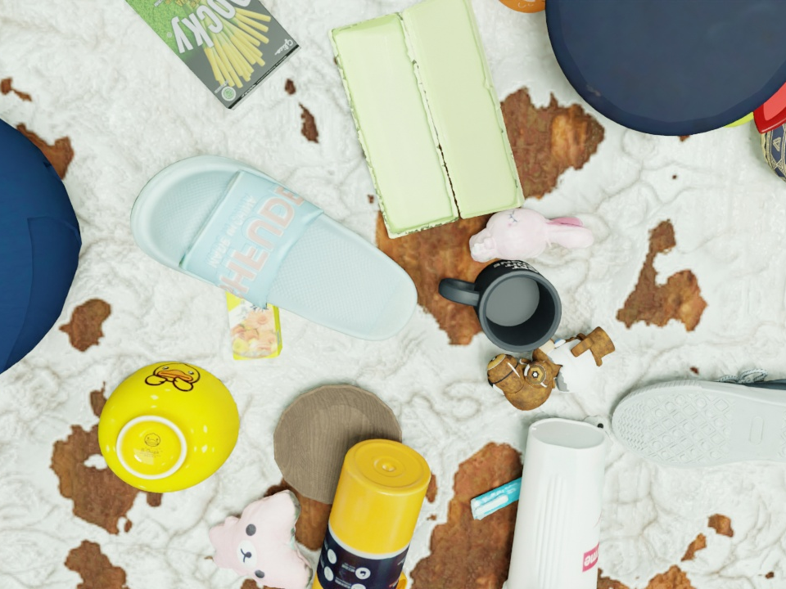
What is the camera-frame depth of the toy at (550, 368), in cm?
68.7
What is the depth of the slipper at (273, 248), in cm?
62.1
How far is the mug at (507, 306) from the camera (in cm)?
66.9
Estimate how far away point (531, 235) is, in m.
0.647
